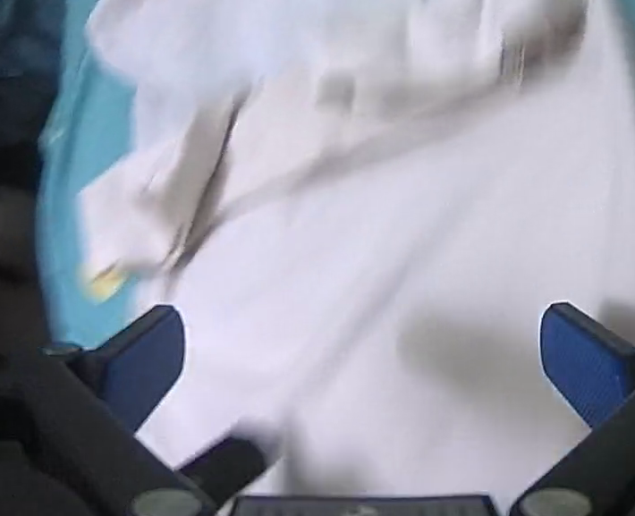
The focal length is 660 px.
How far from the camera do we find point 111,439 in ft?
0.242

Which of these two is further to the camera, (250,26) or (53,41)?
(53,41)

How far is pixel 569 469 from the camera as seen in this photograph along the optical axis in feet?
0.215

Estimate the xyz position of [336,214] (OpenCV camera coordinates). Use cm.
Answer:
(0.7, -1.7, 25.6)

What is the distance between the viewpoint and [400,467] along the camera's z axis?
0.217 metres

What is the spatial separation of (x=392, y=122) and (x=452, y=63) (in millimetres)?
34

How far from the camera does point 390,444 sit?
222mm

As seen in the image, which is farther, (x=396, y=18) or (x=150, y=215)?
(x=150, y=215)

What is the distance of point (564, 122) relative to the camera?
20.9cm

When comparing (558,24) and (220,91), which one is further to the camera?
(220,91)

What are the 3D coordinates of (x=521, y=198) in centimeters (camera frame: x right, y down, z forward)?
(6.8, -1.9, 21.3)

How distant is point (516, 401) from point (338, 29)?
0.147 meters

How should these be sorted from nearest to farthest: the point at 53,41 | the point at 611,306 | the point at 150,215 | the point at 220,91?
the point at 611,306 → the point at 150,215 → the point at 220,91 → the point at 53,41

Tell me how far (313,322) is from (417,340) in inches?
1.80

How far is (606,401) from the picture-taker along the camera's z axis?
4.25 inches

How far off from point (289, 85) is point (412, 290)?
0.100 meters

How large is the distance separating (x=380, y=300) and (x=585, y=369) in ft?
0.402

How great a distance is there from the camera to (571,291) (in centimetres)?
19.5

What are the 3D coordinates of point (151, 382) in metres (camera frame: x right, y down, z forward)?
(-0.032, 0.024, 0.123)

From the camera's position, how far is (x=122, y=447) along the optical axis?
72 mm

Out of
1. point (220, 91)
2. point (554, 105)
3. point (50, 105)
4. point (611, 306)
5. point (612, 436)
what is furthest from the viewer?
point (50, 105)

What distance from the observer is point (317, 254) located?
0.257m

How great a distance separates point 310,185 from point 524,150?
88 millimetres
